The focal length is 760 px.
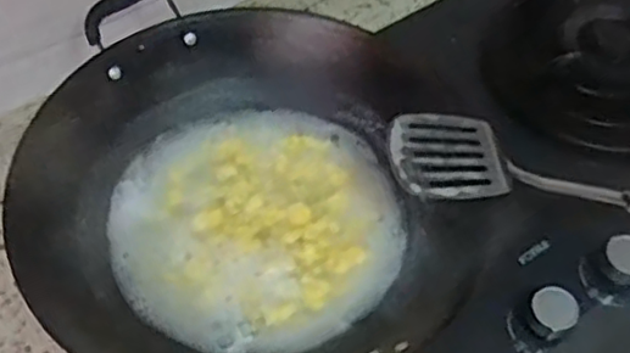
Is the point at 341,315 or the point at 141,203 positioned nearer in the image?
the point at 341,315

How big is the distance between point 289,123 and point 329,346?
21.6cm

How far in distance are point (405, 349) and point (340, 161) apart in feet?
0.673

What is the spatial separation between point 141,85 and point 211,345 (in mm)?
235

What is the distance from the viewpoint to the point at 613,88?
785 mm

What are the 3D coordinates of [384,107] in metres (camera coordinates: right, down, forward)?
(0.061, -0.060, 0.667)

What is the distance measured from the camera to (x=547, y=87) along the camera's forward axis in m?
0.790

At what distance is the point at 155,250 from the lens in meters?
0.600

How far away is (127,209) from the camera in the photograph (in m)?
0.616

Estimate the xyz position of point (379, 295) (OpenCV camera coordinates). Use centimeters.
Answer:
(4.9, 9.0, 56.9)

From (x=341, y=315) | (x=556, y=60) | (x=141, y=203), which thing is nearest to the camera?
(x=341, y=315)

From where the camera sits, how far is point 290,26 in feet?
2.177

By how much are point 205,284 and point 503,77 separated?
0.401 metres

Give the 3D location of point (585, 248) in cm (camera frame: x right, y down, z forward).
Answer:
(24.8, 6.7, 69.6)

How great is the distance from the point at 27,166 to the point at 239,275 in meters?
0.180

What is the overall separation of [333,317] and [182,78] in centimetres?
24.9

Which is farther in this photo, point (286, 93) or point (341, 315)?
point (286, 93)

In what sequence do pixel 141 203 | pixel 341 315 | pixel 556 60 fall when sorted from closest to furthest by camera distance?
1. pixel 341 315
2. pixel 141 203
3. pixel 556 60

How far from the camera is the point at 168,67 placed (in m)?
0.656

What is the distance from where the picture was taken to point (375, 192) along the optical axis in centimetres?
63.1

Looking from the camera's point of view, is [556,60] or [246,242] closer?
[246,242]

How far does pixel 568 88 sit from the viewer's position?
78.7 centimetres

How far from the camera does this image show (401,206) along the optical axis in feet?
2.027
